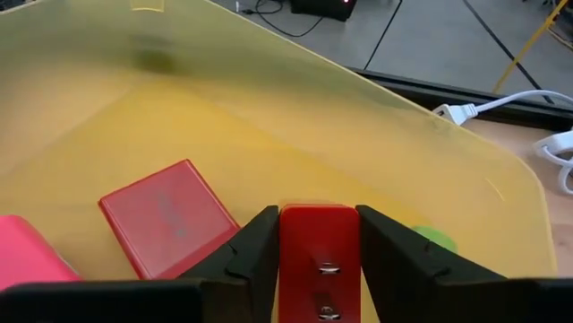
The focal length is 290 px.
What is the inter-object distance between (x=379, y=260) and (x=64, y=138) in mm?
185

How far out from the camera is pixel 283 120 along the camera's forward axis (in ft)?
0.647

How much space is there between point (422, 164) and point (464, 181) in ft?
0.078

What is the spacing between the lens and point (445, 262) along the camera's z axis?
2.49 inches

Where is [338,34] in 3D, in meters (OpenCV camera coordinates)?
(0.354, -0.918, 2.043)

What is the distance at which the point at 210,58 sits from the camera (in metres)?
0.191

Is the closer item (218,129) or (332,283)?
(332,283)

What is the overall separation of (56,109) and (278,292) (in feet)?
0.547

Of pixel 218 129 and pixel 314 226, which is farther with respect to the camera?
pixel 218 129

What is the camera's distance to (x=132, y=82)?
199 mm

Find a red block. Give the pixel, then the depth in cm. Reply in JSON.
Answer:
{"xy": [320, 261], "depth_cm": 9.2}

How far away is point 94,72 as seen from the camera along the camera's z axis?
0.582 feet

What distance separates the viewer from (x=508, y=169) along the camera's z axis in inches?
5.78

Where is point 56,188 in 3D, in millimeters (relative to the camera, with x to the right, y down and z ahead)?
(-123, 13, 152)

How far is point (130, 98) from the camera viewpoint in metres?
0.196

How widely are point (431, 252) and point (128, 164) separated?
0.164 metres

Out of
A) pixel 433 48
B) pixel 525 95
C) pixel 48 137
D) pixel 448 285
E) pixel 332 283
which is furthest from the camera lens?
pixel 433 48

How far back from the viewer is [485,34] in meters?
2.665
